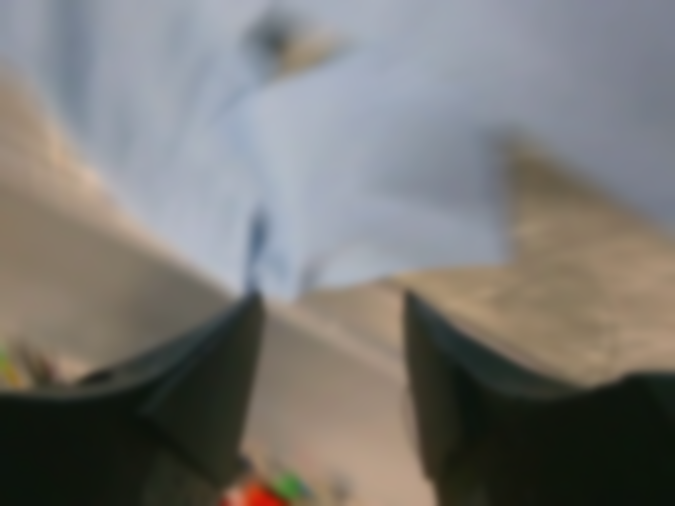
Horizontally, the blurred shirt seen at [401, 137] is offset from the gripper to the right.
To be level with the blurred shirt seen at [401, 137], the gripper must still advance 76 millimeters.
